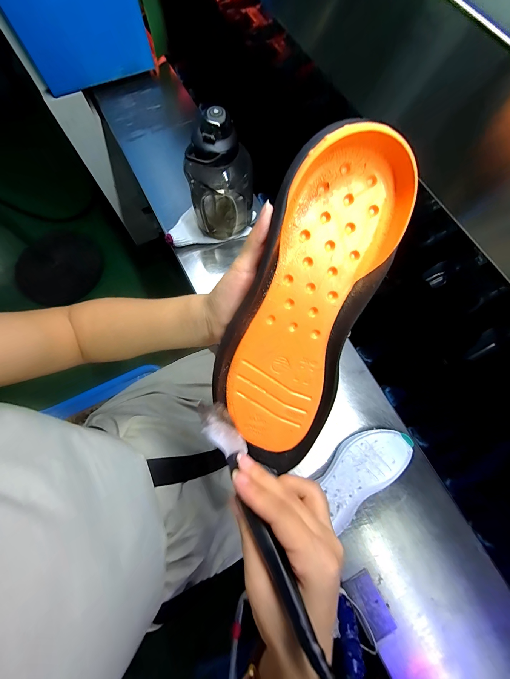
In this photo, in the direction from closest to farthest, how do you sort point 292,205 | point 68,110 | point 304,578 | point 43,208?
1. point 304,578
2. point 292,205
3. point 68,110
4. point 43,208

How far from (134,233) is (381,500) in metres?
1.26

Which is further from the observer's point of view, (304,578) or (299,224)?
(299,224)

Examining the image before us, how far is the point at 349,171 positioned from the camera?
0.643 feet

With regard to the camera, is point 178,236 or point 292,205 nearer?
point 292,205

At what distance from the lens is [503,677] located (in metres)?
0.38

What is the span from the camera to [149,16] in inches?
27.21

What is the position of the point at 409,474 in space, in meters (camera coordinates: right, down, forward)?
(0.270, 0.237, 0.459)

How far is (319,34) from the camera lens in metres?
0.26

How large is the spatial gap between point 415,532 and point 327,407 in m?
0.37

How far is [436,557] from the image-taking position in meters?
0.42

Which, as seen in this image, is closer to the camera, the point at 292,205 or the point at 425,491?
the point at 292,205

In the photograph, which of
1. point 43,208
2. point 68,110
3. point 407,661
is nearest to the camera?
point 407,661

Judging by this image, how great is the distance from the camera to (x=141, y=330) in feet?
0.89

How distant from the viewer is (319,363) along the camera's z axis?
241mm

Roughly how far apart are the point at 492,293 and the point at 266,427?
26.94 inches

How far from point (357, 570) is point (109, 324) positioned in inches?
20.59

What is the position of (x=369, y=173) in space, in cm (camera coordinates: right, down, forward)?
(8.6, -12.4, 19.6)

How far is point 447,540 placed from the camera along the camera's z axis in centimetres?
43.0

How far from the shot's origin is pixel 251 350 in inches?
9.37

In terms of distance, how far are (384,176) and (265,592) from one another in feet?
0.97

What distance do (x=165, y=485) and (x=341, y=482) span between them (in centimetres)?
28.8

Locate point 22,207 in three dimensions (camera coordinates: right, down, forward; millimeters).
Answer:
(-1090, -620, 1230)
